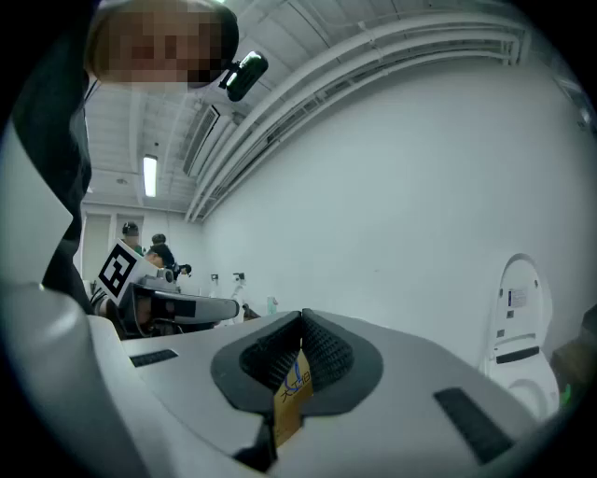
**Question:** Which of these is closer to the viewer: pixel (316, 158) or pixel (365, 313)?
**Answer:** Pixel (365, 313).

**Question:** From the camera's point of view, which is nearer: pixel (319, 193) or pixel (252, 130)?
**Answer:** Pixel (319, 193).

**Question:** farther from camera: pixel (249, 167) or pixel (371, 282)?
**Answer:** Pixel (249, 167).

**Question:** I'd like the distance from the camera to pixel (250, 197). Round it.
**Answer:** Around 7 feet.

**Question:** Measure pixel (371, 282) to pixel (319, 193), straight line. Round it.
**Answer:** Around 3 feet.

